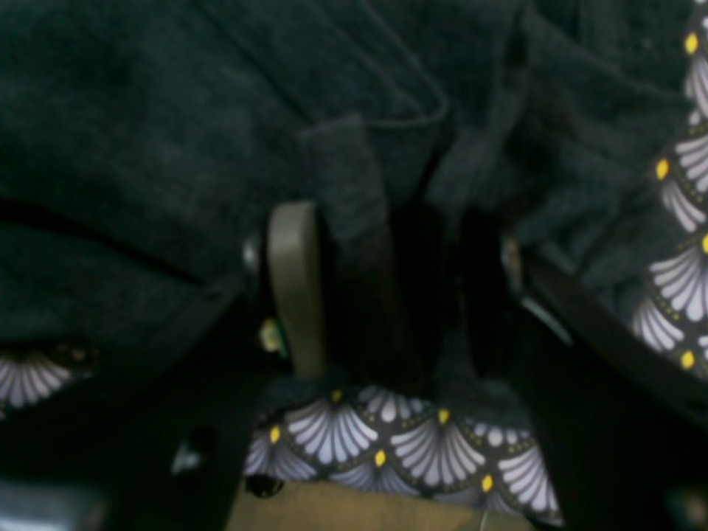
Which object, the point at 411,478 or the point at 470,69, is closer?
the point at 470,69

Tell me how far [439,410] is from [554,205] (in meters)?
0.080

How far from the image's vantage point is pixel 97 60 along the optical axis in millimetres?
127

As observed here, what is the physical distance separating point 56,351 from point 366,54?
5.88 inches

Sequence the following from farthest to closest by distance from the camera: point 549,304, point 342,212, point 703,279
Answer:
point 703,279 > point 342,212 > point 549,304

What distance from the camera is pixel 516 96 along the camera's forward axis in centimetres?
10.5

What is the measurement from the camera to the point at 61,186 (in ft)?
0.437

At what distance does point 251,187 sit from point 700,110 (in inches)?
5.70

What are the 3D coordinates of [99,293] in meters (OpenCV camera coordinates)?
(-0.083, 0.009, 0.142)

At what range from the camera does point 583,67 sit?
0.099 meters

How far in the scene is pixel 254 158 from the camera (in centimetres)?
12.4

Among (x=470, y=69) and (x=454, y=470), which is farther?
(x=454, y=470)

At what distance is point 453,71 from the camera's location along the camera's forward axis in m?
0.107

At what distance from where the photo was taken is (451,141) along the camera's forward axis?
105mm

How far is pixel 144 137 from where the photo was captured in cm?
13.0

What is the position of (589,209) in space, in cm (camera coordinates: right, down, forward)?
(6.7, -1.6, 10.7)

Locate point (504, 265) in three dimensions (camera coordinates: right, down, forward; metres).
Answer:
(0.031, 0.000, 0.079)

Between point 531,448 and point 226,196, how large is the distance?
132 millimetres

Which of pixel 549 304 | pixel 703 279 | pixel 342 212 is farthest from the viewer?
pixel 703 279

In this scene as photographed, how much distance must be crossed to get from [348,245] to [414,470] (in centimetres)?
9.5

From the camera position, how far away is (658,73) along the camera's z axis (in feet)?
0.321

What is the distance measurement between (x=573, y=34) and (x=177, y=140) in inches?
4.63
